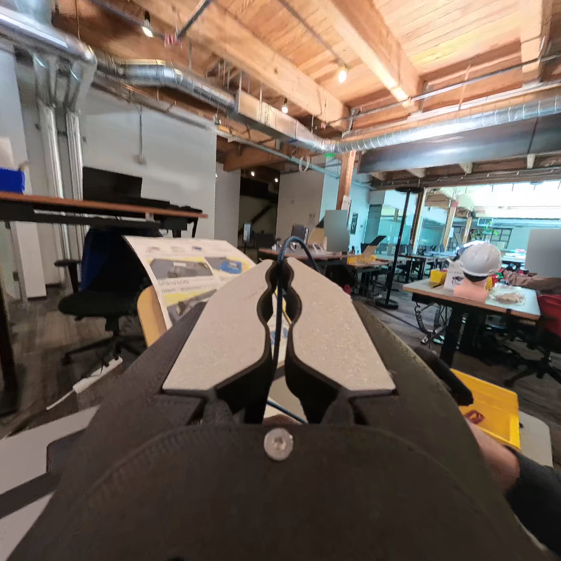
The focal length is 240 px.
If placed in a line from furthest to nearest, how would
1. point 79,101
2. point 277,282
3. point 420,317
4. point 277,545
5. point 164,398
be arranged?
point 79,101, point 420,317, point 277,282, point 164,398, point 277,545

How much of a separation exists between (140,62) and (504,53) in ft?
14.044

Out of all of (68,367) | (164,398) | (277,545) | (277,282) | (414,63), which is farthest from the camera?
(414,63)

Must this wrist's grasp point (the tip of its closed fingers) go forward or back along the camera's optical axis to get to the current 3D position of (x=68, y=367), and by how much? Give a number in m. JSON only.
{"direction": "forward", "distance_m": 1.599}

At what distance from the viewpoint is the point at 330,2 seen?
2003 mm

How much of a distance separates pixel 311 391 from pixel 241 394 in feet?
0.067

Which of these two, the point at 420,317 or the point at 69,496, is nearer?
the point at 69,496

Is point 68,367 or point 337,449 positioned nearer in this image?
point 337,449

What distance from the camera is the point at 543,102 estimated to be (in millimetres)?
2565

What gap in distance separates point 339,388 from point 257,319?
0.117 ft

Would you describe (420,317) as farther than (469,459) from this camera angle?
Yes

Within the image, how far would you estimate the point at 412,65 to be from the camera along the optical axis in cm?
315.0

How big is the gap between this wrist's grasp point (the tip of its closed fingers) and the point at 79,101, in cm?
422.6

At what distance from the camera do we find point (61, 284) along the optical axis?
3503 millimetres

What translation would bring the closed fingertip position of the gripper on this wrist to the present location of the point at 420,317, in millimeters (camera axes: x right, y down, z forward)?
(1246, 343, 1956)

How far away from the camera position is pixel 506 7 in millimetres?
2312

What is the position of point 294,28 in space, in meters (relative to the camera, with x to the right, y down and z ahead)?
(0.165, -2.939, 2.748)

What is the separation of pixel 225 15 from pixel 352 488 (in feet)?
12.994

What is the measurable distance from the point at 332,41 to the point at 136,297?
3.670m

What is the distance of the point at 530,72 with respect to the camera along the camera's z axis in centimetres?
261.0

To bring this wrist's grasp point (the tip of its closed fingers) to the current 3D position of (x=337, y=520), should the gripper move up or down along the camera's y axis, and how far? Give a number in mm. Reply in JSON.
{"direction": "down", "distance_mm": 51}

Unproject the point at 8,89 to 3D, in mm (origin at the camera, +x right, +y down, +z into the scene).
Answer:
(-2870, -2018, 2487)

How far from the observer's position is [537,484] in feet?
1.070

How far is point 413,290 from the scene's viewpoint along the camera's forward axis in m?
1.797

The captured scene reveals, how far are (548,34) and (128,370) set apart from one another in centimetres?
465.4

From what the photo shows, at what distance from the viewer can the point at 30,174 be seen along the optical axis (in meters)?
3.063

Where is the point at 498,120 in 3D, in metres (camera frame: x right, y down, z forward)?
(2.653, -1.951, 2.871)
